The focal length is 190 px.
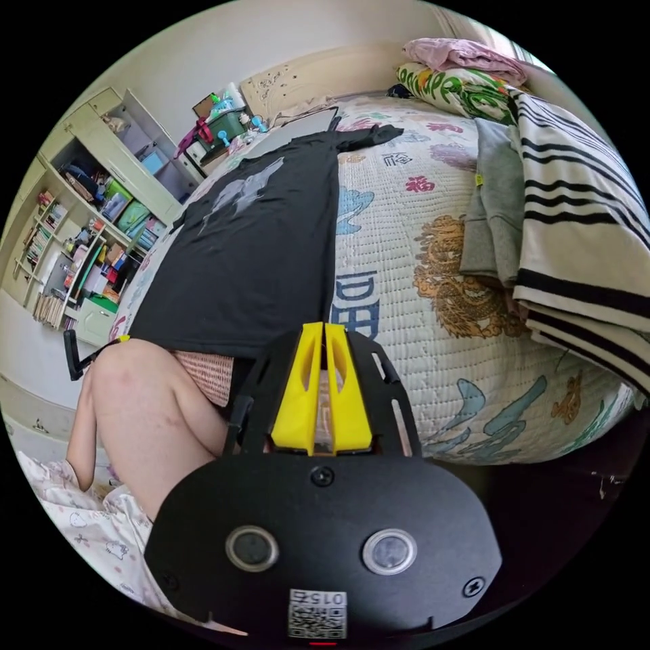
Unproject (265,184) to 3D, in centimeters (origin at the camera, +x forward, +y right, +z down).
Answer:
(42.6, -16.6, -40.8)

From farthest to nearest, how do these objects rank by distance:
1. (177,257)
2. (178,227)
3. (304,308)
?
(178,227) → (177,257) → (304,308)

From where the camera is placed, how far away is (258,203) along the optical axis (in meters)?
0.388

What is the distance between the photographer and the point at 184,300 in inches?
13.55

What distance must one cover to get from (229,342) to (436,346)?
0.272 meters

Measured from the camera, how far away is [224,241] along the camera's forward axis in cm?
37.3

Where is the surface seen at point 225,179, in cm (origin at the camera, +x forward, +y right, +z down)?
(63.7, -45.2, -68.7)

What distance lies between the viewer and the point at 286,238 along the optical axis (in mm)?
304

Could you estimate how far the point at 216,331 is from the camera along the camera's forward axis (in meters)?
0.273

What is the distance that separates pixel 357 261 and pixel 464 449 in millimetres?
287

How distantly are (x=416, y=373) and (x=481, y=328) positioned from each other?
96 mm

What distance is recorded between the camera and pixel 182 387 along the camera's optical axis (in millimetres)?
278

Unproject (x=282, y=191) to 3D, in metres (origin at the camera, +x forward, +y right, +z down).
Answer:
(0.373, -0.102, -0.326)

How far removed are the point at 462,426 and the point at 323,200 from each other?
425mm

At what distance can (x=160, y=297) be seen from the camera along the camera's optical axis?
0.408 m

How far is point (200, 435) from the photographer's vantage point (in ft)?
0.865

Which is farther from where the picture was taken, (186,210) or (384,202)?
(186,210)

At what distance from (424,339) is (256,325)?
0.218 m

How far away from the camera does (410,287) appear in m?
0.226

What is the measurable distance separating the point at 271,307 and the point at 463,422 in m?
0.282

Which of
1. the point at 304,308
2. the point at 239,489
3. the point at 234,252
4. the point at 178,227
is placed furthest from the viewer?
the point at 178,227

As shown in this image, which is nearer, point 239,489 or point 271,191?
point 239,489
